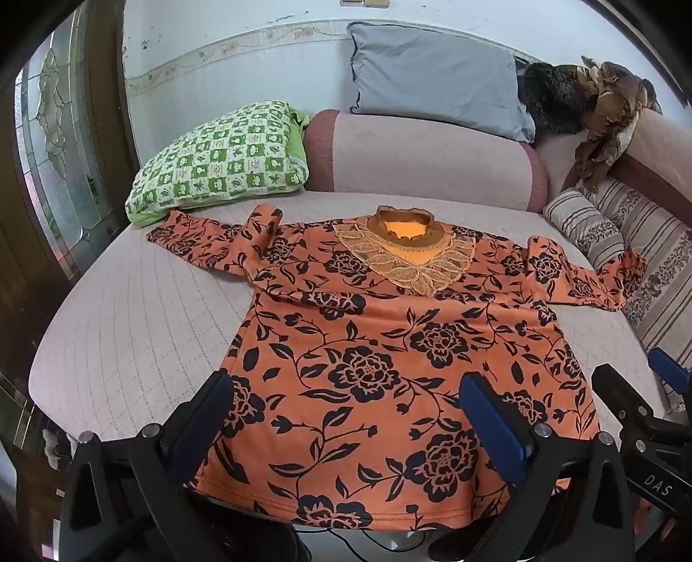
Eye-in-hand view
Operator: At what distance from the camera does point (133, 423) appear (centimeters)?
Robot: around 21.2 cm
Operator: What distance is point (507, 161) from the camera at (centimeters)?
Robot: around 61.7 cm
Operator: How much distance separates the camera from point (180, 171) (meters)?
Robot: around 0.508 m
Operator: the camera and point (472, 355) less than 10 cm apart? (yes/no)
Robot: no
